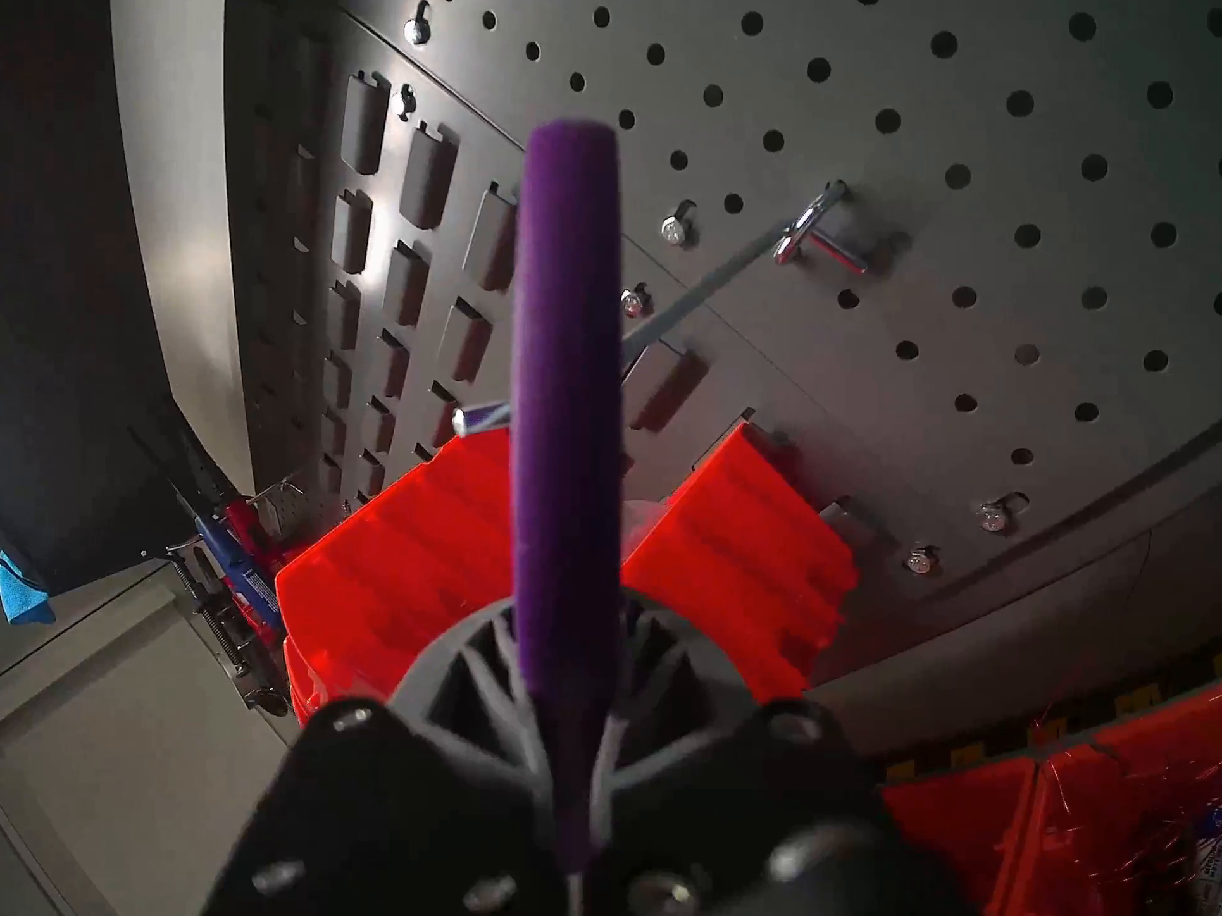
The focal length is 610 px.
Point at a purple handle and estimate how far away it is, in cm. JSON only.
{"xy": [564, 378], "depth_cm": 7.4}
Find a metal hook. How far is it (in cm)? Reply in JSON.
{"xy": [811, 221], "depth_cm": 17.9}
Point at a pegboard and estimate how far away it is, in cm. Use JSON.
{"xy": [999, 71], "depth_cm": 13.9}
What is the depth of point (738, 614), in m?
0.20
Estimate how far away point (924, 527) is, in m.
0.22
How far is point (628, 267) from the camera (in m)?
0.25
